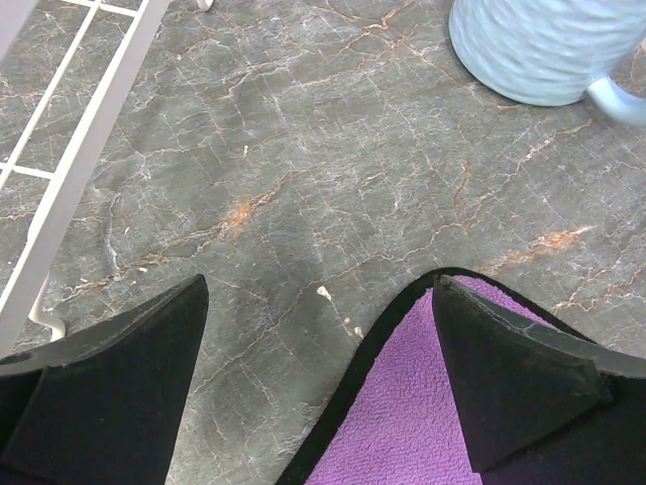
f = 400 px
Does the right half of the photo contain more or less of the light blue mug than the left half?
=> more
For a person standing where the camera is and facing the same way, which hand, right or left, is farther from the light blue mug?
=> left
